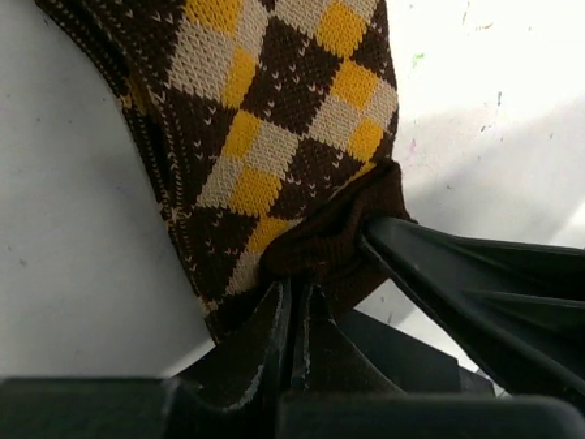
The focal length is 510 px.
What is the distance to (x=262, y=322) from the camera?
0.108 meters

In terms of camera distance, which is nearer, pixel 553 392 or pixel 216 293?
pixel 553 392

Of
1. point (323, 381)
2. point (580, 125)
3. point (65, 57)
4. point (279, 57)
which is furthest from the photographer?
point (580, 125)

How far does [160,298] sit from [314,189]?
51 millimetres

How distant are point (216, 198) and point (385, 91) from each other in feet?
0.200

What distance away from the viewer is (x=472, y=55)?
195 millimetres

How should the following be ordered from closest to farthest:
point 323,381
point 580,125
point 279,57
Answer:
point 323,381 → point 279,57 → point 580,125

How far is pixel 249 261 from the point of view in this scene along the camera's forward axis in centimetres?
14.0

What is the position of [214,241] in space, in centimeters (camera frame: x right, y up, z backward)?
(-1.9, -0.6, -13.0)

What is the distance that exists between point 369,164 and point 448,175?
7.1 centimetres

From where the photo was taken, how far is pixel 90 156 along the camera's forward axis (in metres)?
0.110

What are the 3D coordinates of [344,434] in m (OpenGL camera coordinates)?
(0.003, -0.013, -0.031)

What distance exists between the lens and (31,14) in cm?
9.5

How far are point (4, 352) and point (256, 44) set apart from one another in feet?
0.284

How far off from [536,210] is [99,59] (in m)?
0.269

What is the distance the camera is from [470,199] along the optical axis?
0.235 metres

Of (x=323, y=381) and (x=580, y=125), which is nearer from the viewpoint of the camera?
(x=323, y=381)

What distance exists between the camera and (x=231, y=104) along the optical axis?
117 millimetres

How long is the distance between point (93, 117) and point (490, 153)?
7.21 inches

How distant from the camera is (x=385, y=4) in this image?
0.137 metres

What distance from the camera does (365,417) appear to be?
0.105 ft

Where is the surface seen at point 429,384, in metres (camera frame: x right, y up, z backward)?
(0.045, -0.055, -0.164)

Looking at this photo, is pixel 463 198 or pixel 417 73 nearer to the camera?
pixel 417 73
